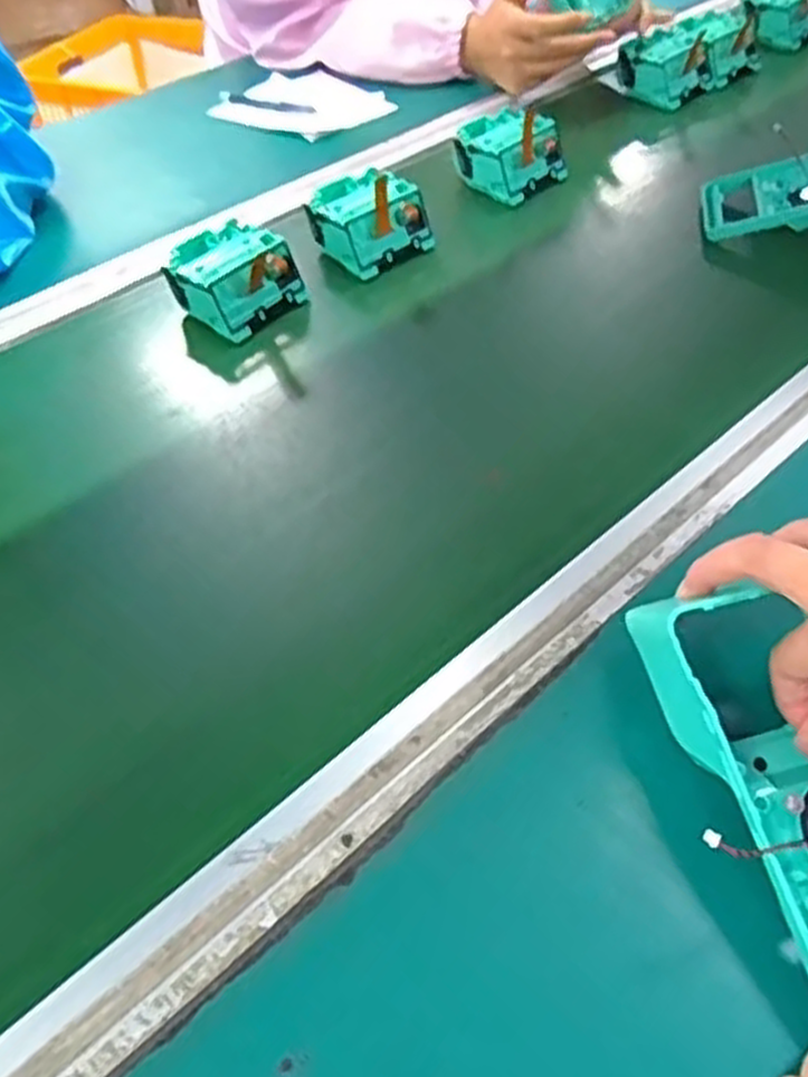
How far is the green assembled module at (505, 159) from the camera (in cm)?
71.6
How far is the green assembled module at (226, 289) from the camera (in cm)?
60.2
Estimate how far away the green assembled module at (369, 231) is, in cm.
65.0
